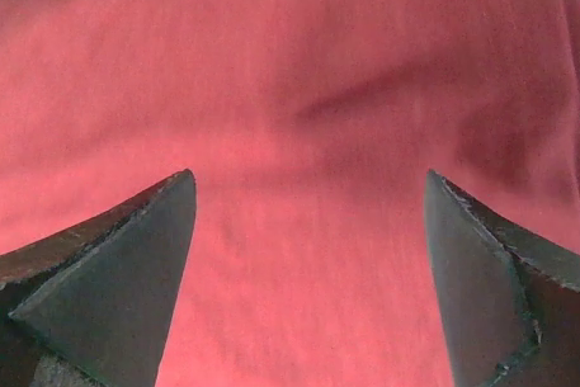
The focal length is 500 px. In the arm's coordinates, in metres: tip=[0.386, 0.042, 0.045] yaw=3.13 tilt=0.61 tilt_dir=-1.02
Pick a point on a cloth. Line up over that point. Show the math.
Cloth: pixel (328, 50)
Where the gripper would land: (341, 145)
Error right in the picture: about -0.005 m
Error up in the picture: about 0.034 m
Picture right, in the arm's axes = (cos(yaw), sin(yaw)) = (cos(3.13), sin(3.13)) = (-1.000, 0.012)
Picture up, in the arm's axes = (-sin(yaw), cos(yaw)) = (-0.012, -1.000)
Move = error right * picture right + error up * picture up = -0.005 * (-1.000, 0.012) + 0.034 * (-0.012, -1.000) = (0.005, -0.034) m
New position = tip + move = (0.386, 0.042) + (0.005, -0.034) = (0.391, 0.008) m
Distance to move = sqrt(0.005^2 + (-0.034)^2) = 0.034 m
Lined up before moving (within 0.02 m)? 0.034 >= 0.02, so no
